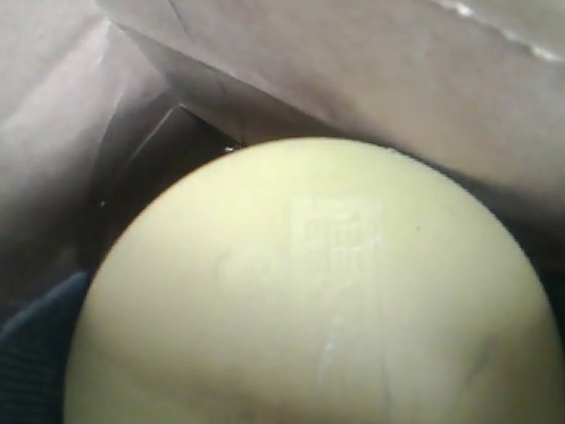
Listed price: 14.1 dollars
What's the depth to the spot at pixel (317, 310) in cm? A rough figure will do. Digits only.

8

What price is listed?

14.1 dollars

If I'm looking through this camera, how far away is the surface at (94, 143) in cm? A rough figure will do. Digits only.

18

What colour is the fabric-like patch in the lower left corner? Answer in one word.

Blue

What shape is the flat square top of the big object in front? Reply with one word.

Round

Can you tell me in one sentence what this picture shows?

A close-up of a smooth, rounded, pale yellow object with a faint raised mark on it, in front of creased brownish-grey paper-like material.

